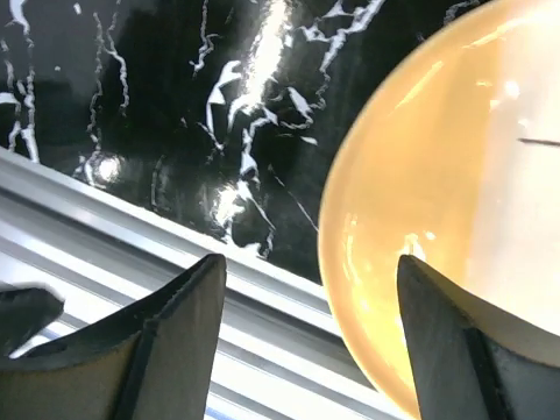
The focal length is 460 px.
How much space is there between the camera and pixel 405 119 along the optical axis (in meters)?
0.173

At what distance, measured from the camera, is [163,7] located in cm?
19.8

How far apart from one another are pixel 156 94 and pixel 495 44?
0.144 m

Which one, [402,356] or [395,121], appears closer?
[395,121]

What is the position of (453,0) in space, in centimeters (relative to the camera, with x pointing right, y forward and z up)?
(6.4, 16.3, 7.8)

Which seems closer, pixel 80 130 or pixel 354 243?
pixel 354 243

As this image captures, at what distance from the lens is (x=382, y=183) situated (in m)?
0.184

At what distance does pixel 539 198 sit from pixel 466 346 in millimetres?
114

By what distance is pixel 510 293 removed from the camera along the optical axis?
0.602ft

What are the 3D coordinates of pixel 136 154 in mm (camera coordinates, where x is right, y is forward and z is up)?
(-69, 225, 27)

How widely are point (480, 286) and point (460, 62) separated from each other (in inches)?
3.64

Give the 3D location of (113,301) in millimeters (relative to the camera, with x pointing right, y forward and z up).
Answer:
(-92, 261, -51)

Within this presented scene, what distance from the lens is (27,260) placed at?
269mm

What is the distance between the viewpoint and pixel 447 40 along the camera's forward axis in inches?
6.19

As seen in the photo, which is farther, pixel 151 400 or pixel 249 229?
pixel 249 229

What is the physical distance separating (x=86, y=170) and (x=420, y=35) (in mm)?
172

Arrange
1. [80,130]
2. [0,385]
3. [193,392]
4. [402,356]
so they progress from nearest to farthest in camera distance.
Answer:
[0,385], [193,392], [402,356], [80,130]

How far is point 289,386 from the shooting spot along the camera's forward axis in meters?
0.242

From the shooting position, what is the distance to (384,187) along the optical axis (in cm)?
18.5

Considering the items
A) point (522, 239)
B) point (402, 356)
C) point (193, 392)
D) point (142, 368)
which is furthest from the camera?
point (402, 356)

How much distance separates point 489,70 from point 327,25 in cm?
6.5

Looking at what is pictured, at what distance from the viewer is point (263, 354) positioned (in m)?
0.242

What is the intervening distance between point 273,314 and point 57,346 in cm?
16.4
